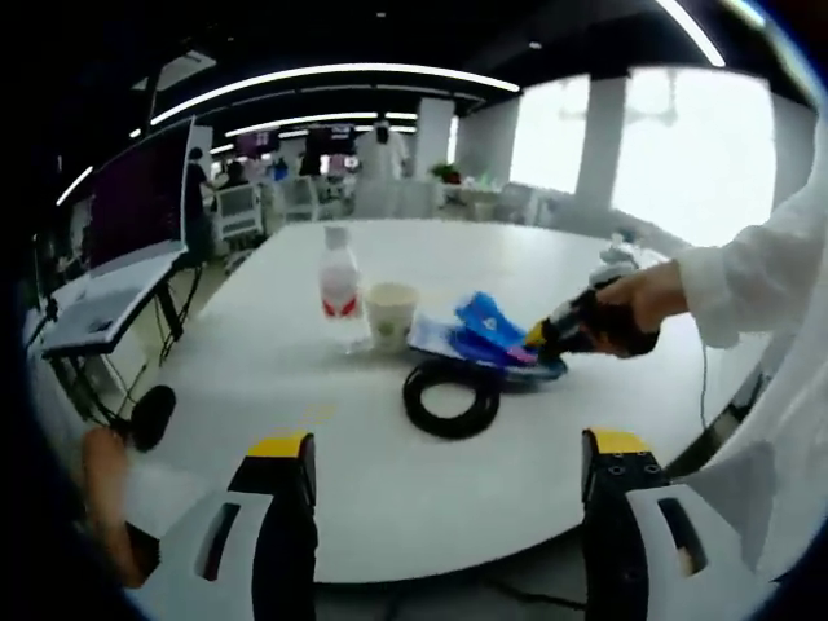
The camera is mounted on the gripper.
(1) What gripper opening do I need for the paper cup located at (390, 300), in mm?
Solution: 59 mm
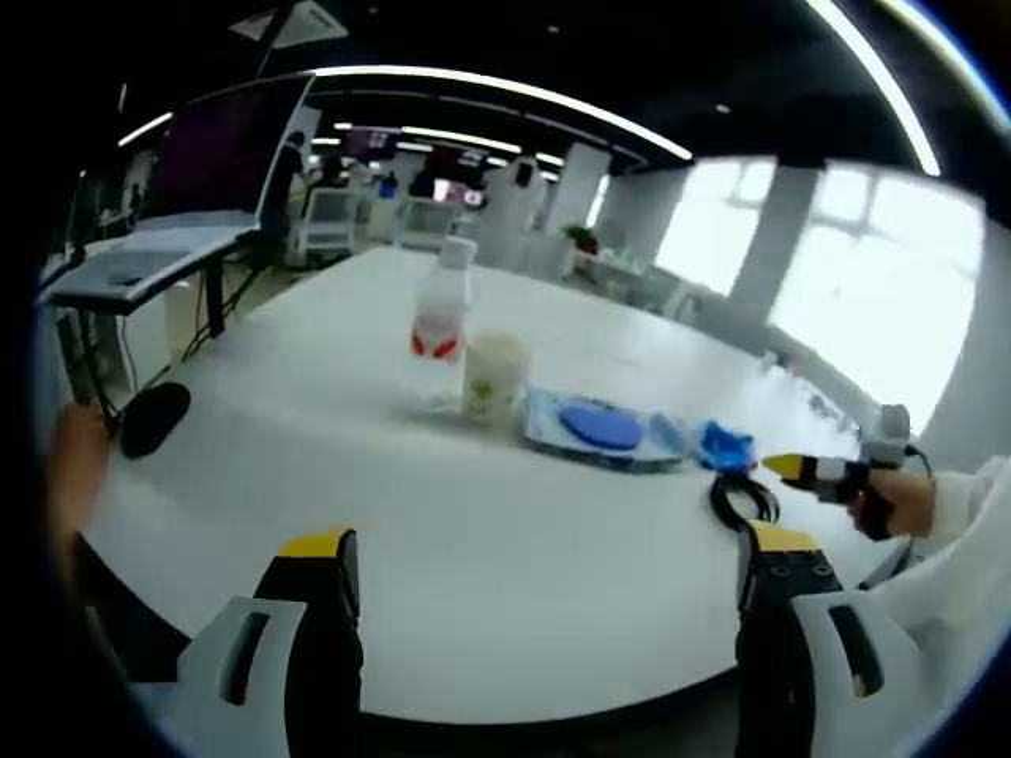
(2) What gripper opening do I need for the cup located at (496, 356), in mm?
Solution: 62 mm
